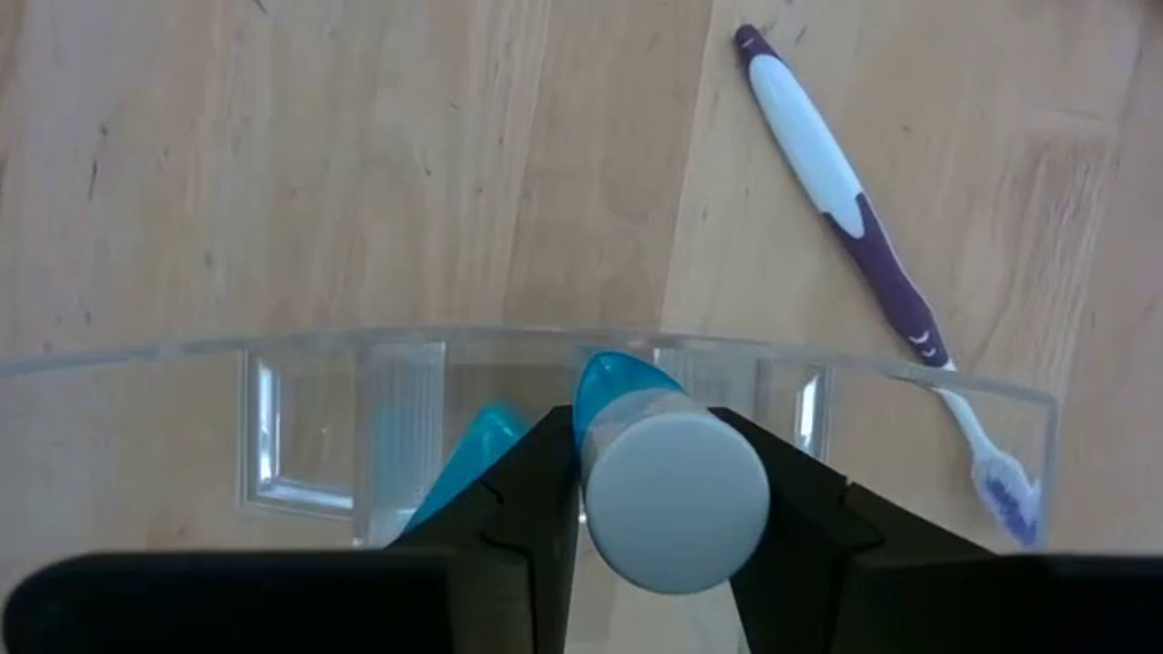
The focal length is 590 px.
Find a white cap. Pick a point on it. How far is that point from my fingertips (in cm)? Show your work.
Where the fingertips would meet: at (641, 428), depth ~ 10.9 cm
White cap: at (676, 484), depth ~ 7.3 cm
Ahead = object depth - fingertip depth = 7.3 - 10.9 = -3.6 cm
Right of the fingertips ~ 0.1 cm
Down from the fingertips ~ 0.1 cm
Total distance = sqrt(ahead**2 + right**2 + down**2) = sqrt((-3.6)**2 + 0.1**2 + 0.1**2) = 3.6 cm
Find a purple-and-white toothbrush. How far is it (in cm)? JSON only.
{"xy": [1011, 496], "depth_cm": 18.8}
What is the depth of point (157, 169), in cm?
16.0
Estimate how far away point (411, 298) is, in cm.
17.0
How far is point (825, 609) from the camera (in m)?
0.06
